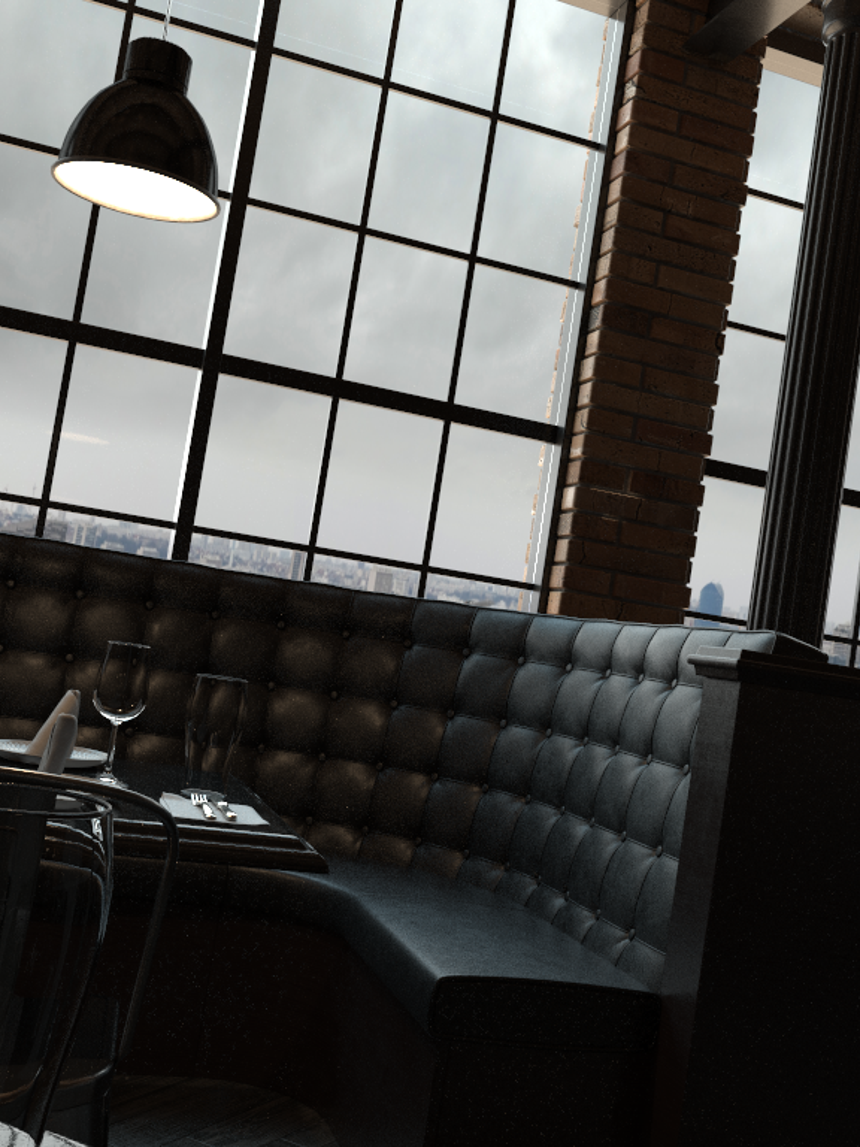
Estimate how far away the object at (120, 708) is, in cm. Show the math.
Endpoints: (131, 642), (103, 781)
Real size ≈ 24.6 cm
Apparent size = sqrt((131 - 103)^2 + (781 - 642)^2) = 142 px
Focal length ≈ 1320 px
Distance = focal length * real size / apparent size = 1320 * 24.6 / 142 = 228.7 cm
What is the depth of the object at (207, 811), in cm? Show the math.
Endpoints: (160, 804), (258, 813)
Real size ≈ 15.9 cm
Apparent size = sqrt((258 - 160)^2 + (813 - 804)^2) = 98 px
Distance = focal length * real size / apparent size = 1320 * 15.9 / 98 = 214.2 cm
